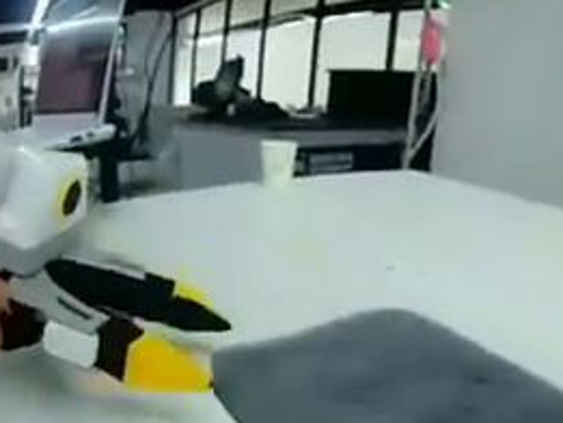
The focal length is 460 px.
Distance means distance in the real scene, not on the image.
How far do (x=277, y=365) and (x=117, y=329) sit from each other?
10.8 cm

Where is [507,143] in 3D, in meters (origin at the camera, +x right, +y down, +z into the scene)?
(1.333, -0.453, 2.501)

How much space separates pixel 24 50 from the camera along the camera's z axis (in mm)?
5730

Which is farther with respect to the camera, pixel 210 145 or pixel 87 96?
pixel 210 145

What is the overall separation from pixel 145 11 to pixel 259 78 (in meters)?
2.297

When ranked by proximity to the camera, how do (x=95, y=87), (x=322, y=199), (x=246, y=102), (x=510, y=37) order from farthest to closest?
1. (x=246, y=102)
2. (x=510, y=37)
3. (x=322, y=199)
4. (x=95, y=87)

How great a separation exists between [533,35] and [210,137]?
2.021m

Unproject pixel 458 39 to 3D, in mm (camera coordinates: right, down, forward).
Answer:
(1059, -1139, 2628)

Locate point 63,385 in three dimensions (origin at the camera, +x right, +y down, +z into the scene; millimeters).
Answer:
(-155, 109, 272)

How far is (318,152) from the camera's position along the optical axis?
2.567 meters

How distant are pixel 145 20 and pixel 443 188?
6224mm

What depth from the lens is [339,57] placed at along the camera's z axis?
14.014 feet

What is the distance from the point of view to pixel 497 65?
2.471 m

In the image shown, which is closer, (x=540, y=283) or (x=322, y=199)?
(x=540, y=283)

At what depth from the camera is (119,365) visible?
0.725 ft

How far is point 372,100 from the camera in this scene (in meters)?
3.712

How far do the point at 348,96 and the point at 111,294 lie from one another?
12.593ft

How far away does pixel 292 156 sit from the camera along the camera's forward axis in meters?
0.857

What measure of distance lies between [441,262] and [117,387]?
0.383 metres

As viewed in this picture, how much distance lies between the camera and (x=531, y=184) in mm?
2422

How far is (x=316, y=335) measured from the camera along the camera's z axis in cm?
32.1

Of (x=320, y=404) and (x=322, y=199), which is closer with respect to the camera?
(x=320, y=404)

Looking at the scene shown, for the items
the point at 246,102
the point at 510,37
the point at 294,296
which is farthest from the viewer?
the point at 246,102
